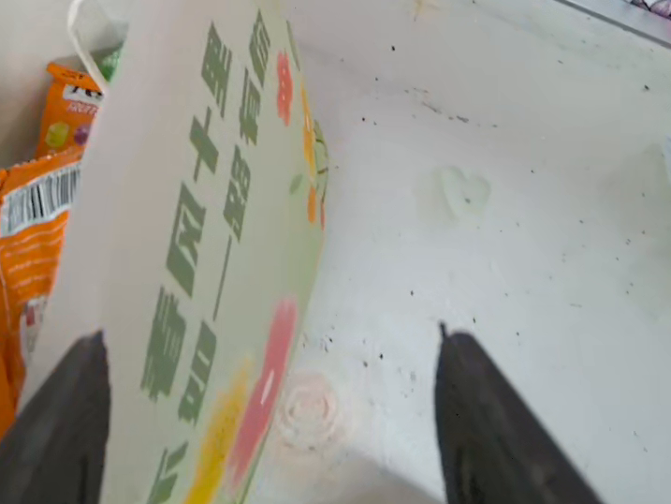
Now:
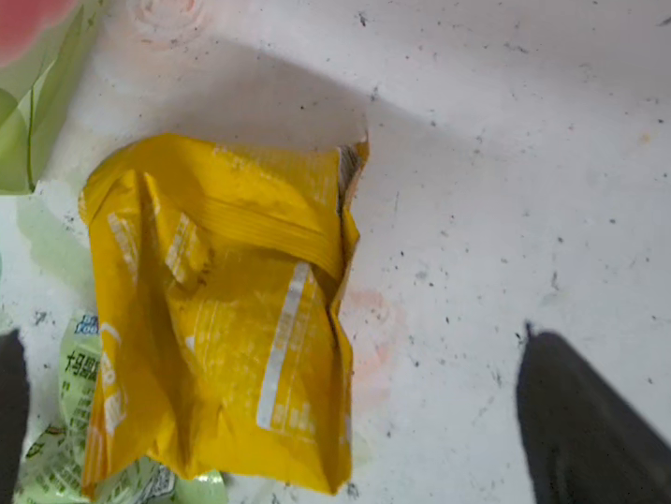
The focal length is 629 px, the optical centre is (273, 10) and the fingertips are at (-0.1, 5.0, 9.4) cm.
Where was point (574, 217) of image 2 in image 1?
out of view
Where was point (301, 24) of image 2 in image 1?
[416, 444]
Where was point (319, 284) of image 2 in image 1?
out of view
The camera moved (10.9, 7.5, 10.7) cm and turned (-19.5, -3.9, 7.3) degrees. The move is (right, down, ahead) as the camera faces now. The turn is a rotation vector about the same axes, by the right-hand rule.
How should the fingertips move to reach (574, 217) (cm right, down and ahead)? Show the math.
In image 1: out of view, so can't triangulate
Depth by eye: about 26.0 cm
Right of the camera: about 12.5 cm
Down from the camera: about 8.0 cm
From the fingertips = (right, down, depth) - fingertips = (12.5, 8.0, 26.0) - (-0.1, 5.0, 9.4) = (12.6, 3.0, 16.6) cm
Between the fingers? no
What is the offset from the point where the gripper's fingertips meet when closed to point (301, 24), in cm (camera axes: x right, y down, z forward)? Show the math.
In image 1: (416, 444)
Lens distortion: small
Without the rotation = (416, 444) rotated by (19.5, 3.9, -7.3) degrees = (473, 165)
Disparity in x = 473 - 301 = 172 px
Pixels from centre = 473 - 273 = 200 px
Depth = (focal length * move right - pixels from centre * move ahead) / disparity = (629 * 10.9 - 200 * 10.7) / 172 = (6856.1 - 2140) / 172 = 4716.1 / 172 = 27.4 cm
Right of the camera = (x - centre x) * depth / focal length = (301 - 273) * 27.4 / 629 = 1.2 cm
Down from the camera = (y - centre y) * depth / focal length = (24 - 10) * 27.4 / 629 = 0.6 cm
From the fingertips = (right, down, depth) - fingertips = (1.2, 0.6, 27.4) - (-0.1, 5.0, 9.4) = (1.3, -4.4, 18.0) cm
Between the fingers? no
